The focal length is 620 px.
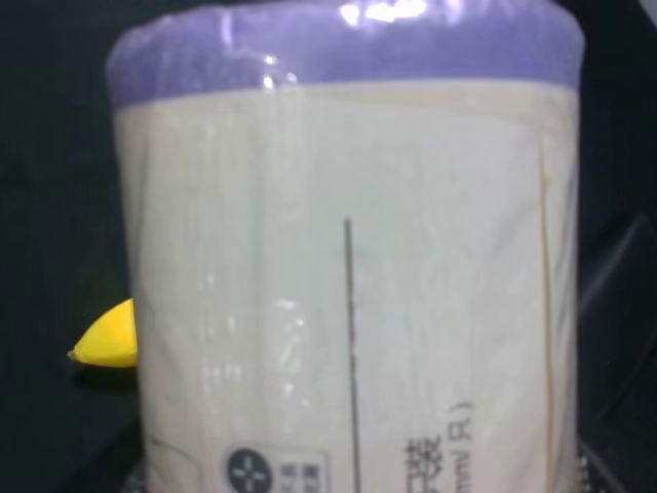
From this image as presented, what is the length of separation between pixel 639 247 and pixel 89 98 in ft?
1.092

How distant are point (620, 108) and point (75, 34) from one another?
1.175ft

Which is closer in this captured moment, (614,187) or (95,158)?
(95,158)

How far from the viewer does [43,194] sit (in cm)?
34.2

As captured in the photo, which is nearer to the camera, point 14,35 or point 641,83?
point 14,35

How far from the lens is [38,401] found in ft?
1.018

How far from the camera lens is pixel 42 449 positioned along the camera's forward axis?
0.304m

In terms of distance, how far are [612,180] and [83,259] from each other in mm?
329

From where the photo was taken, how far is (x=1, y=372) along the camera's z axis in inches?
12.26

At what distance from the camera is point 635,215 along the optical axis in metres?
0.386

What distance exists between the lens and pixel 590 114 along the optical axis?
42.8cm

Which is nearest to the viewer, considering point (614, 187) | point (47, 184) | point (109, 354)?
point (109, 354)

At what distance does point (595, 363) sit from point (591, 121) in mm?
168

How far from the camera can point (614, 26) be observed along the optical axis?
0.459 metres

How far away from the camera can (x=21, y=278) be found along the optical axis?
0.326 meters

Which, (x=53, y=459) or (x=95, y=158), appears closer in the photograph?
(x=53, y=459)

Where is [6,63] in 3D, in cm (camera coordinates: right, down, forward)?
(-18.5, -10.5, 36.1)

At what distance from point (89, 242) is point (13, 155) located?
2.54 inches

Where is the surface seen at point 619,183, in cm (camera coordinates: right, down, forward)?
(18.9, -4.2, 41.4)

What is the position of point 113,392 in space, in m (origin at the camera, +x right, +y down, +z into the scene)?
(-0.110, 0.073, 0.318)

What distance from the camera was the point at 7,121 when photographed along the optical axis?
0.350m

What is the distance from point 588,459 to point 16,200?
12.52 inches

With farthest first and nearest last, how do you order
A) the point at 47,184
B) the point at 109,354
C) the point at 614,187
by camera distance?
1. the point at 614,187
2. the point at 47,184
3. the point at 109,354
